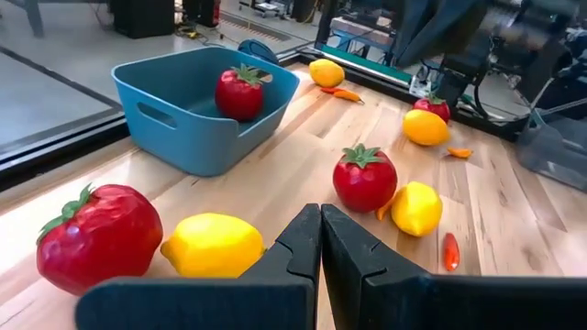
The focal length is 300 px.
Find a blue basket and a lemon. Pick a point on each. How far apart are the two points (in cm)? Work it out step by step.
Blue basket: at (180, 128), depth ≈ 27.4 cm
Lemon: at (213, 247), depth ≈ 20.0 cm
Gap in the image plane ≈ 10.4 cm
Depth gap = 27.4 - 20.0 = 7.4 cm
Distance = sqrt(gap in the image plane^2 + depth gap^2) = sqrt(10.4^2 + 7.4^2) = 12.8 cm
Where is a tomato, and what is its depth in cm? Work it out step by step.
Pixel: (365, 175)
Opposite edges: (355, 147), (375, 210)
Apparent size = sqrt((375 - 355)^2 + (210 - 147)^2) = 66 px
Actual size ≈ 7.0 cm
Depth = focal length * actual size / apparent size = 300 * 7.0 / 66 = 31.8 cm
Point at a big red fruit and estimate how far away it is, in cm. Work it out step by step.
Pixel: (239, 88)
Opposite edges: (215, 92), (261, 92)
Apparent size = 261 - 215 = 46 px
Actual size ≈ 6.1 cm
Depth = focal length * actual size / apparent size = 300 * 6.1 / 46 = 39.8 cm
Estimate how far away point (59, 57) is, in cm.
251.8
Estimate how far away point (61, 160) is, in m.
0.280
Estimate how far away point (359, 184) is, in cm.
29.6
